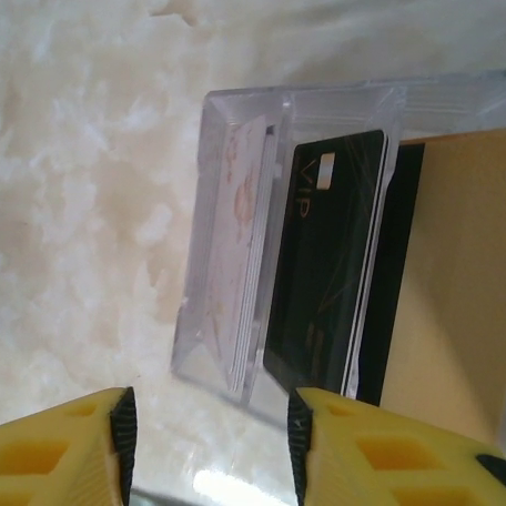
Input: Suppose someone mistakenly exchanged the positions of the orange-yellow card @ <471, 295> and the black card @ <326, 262>. Would the orange-yellow card @ <471, 295> end up on the right or left of the black card @ <326, 262> from this camera's view?
a) left b) right
Output: a) left
Input: Nudge the orange-yellow card @ <471, 295> a little leftward in the picture: are the black card @ <326, 262> and the orange-yellow card @ <471, 295> then further apart or closer together?
a) further apart b) closer together
Output: b) closer together
